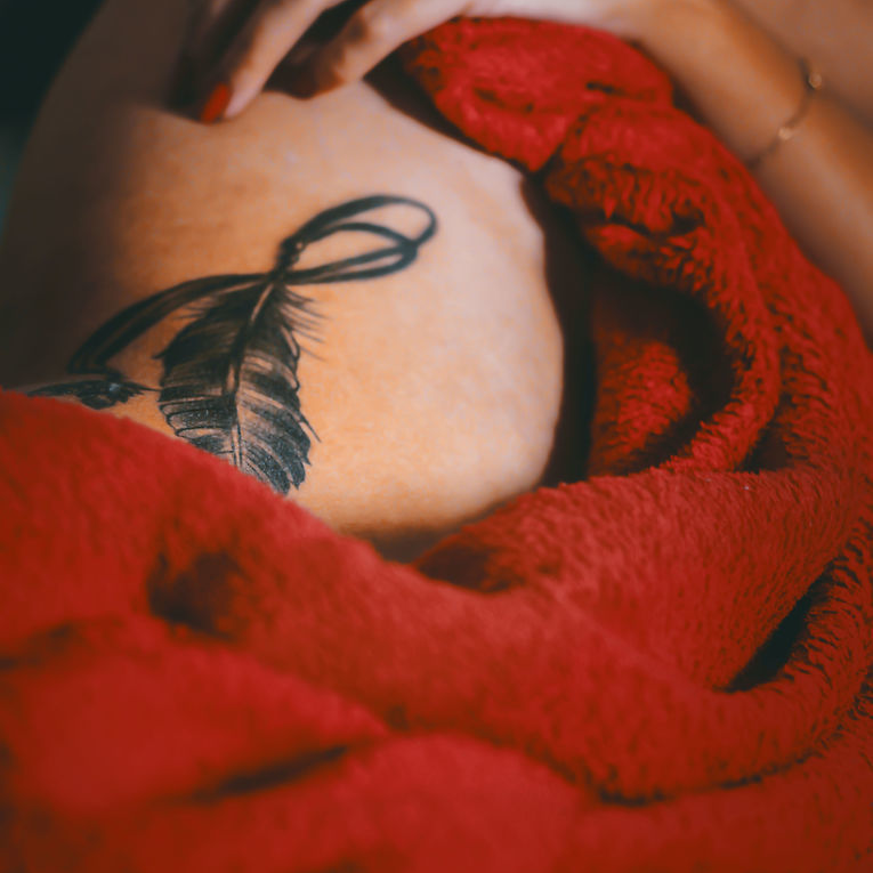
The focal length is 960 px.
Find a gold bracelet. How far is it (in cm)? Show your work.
Location: (795, 116)
Endpoints: (754, 168), (817, 70)
Size in the image = sqrt((817 - 754)**2 + (168 - 70)**2) = 117 px
True size ~ 4.8 cm
Depth = focal length * true size / size in the image = 960 * 4.8 / 117 = 39.4 cm
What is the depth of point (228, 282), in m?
0.299
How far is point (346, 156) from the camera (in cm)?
32.5
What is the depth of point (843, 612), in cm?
26.5
